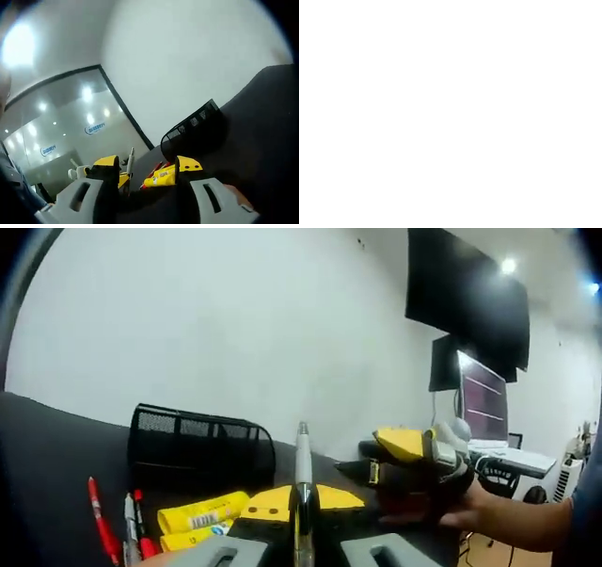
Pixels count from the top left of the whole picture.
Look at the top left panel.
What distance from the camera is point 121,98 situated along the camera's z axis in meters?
1.25

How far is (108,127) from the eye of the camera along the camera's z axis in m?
1.04

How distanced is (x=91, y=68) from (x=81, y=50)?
400mm

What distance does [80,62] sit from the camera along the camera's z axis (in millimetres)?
1180

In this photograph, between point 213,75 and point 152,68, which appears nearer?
point 213,75

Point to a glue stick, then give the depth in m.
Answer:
(162, 179), 0.188 m

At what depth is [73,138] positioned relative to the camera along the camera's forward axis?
786mm

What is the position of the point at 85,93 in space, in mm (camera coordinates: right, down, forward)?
(-838, -246, 1113)

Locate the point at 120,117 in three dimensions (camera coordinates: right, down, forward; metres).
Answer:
(-0.339, 0.072, 1.173)

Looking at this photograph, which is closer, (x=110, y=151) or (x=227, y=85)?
(x=227, y=85)

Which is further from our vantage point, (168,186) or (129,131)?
(129,131)

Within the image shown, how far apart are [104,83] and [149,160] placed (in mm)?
1243

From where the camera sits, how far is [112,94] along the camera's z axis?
129.7 centimetres

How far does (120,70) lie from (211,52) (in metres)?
0.98

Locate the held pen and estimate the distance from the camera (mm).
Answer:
[130,160], 169 mm

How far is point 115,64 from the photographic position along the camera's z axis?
43.97 inches

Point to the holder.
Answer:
(196, 131)

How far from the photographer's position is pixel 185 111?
0.67 metres

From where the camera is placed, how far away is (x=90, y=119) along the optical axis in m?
0.98

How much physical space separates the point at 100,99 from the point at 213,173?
1303 mm
